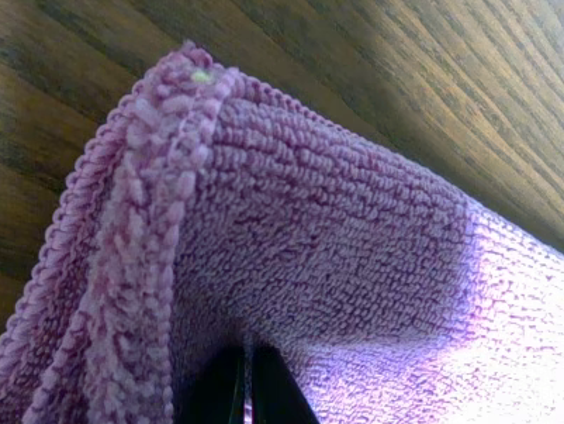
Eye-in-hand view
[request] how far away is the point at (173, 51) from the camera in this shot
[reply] I'd estimate 3.1 inches.
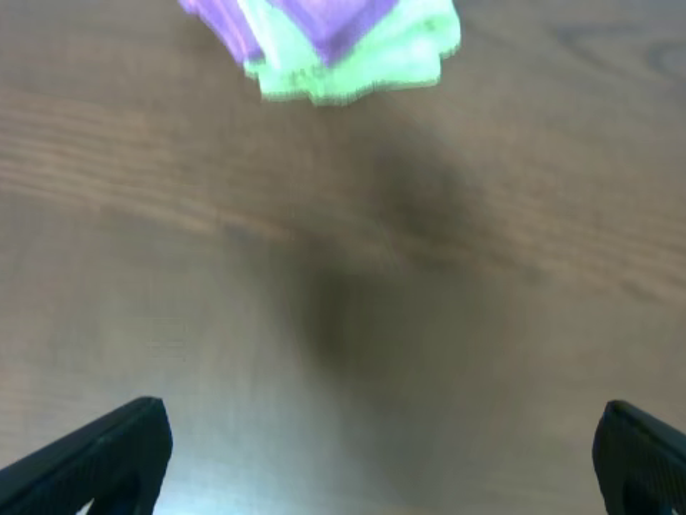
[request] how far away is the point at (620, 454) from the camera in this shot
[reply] I'd estimate 3.2 inches.
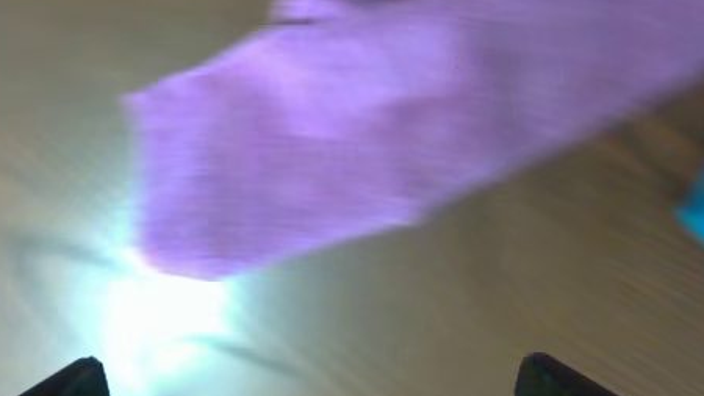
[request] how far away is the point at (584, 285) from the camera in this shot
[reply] I'd estimate 9.8 inches.
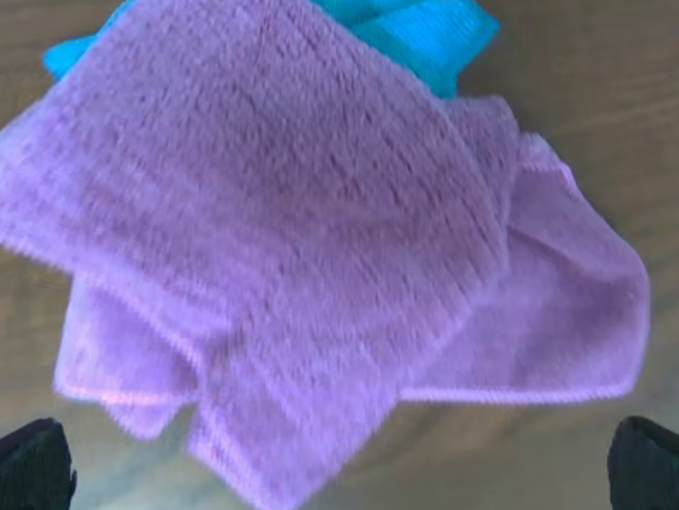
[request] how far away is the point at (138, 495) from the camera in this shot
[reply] I'd estimate 8.2 inches.
